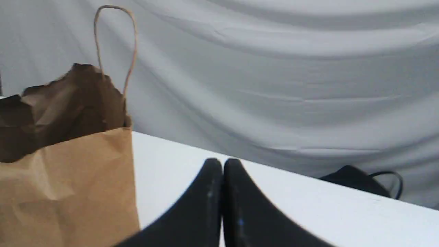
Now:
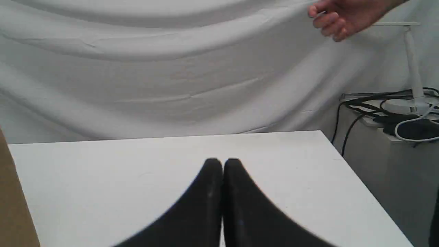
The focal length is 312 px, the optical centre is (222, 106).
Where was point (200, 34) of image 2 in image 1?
[334, 40]
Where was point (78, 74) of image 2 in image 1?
[202, 57]
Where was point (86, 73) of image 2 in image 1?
[208, 57]
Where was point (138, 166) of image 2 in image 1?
hidden
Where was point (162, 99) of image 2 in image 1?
[274, 97]
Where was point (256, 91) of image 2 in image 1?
[383, 111]
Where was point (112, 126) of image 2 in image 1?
[221, 110]
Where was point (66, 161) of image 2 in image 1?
[180, 168]
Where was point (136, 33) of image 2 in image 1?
[265, 27]
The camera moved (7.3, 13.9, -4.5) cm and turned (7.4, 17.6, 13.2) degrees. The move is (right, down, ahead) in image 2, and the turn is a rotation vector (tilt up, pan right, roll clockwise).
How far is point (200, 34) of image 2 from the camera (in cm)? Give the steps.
In image 1: (334, 40)
Lens distortion: small
With the camera's turn undone = (334, 40) rotated by (-7.4, -17.6, -13.2) degrees = (221, 72)
Parallax in y = 72 - 34 = 38 px
Pixels from centre = 72 - 106 = -34 px
Depth = (focal length × move down - pixels from centre × move ahead) / parallax = (312 × 13.9 - (-34) × (-4.5)) / 38 = (4336.8 - 153) / 38 = 4183.8 / 38 = 110.1 cm
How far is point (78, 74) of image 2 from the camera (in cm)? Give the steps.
In image 1: (202, 57)
Lens distortion: small
With the camera's turn undone = (202, 57) rotated by (-7.4, -17.6, -13.2) degrees = (95, 113)
Parallax in y = 113 - 74 = 39 px
Pixels from centre = 113 - 106 = 7 px
Depth = (focal length × move down - pixels from centre × move ahead) / parallax = (312 × 13.9 - 7 × (-4.5)) / 39 = (4336.8 - (-31.5)) / 39 = 4368.3 / 39 = 112.0 cm
